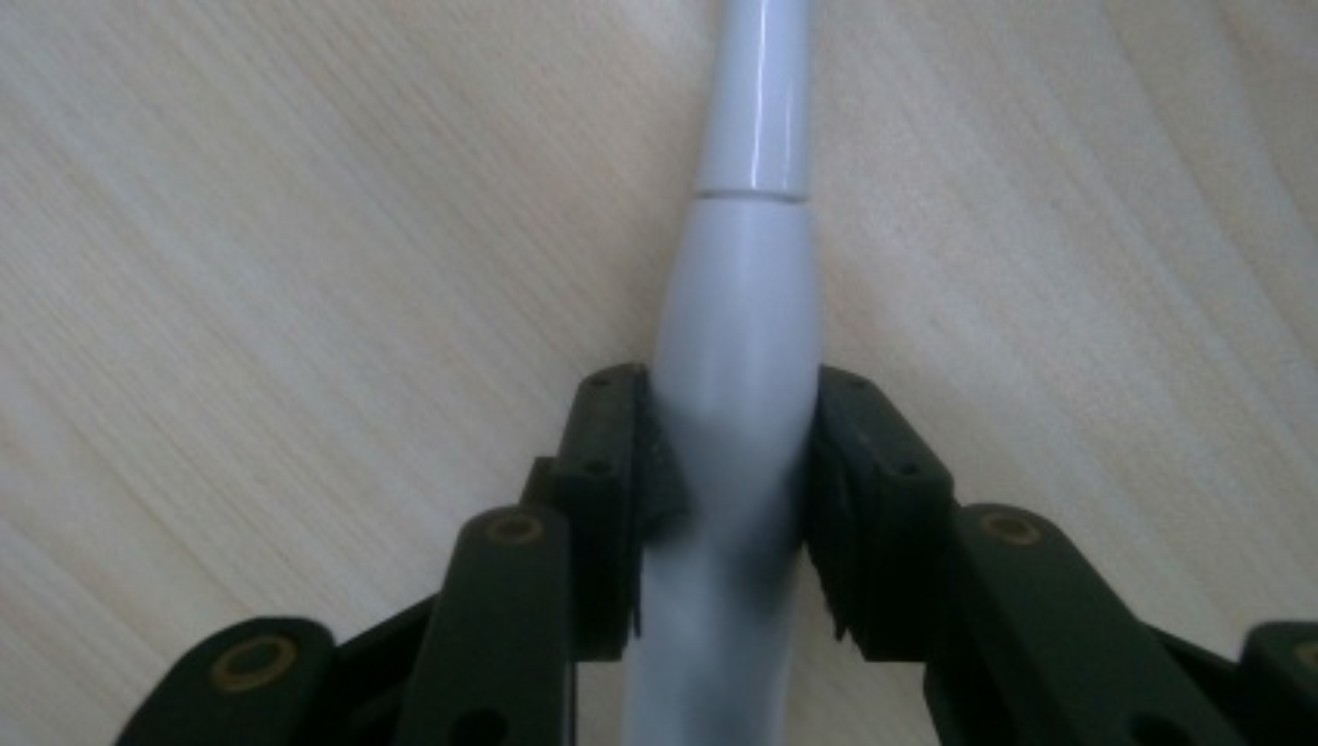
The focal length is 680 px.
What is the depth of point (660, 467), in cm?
8.7
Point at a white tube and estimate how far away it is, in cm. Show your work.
Position in the image: (735, 374)
Opposite edges: (653, 367), (814, 381)
Size in pixels = √((814 - 653)² + (381 - 367)²) = 162 px
Real size ≈ 2.1 cm
Depth = focal length · real size / size in pixels = 680 · 2.1 / 162 = 8.8 cm
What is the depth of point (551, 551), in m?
0.065
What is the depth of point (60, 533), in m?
0.125
